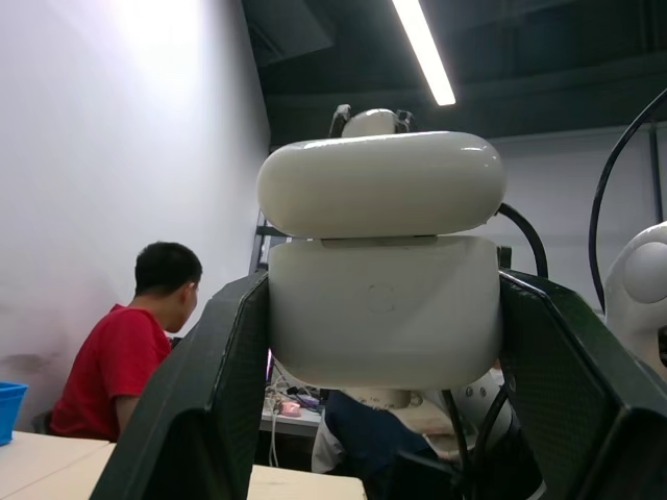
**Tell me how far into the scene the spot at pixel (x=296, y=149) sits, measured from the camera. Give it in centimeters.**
about 8.7 cm

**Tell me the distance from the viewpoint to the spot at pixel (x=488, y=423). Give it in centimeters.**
about 22.6 cm

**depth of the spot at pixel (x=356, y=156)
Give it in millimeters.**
about 84 mm

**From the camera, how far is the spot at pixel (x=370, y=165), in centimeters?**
about 8.2 cm

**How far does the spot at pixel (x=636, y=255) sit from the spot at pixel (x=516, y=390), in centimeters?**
about 24.5 cm

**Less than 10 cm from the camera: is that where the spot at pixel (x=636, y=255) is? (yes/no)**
no

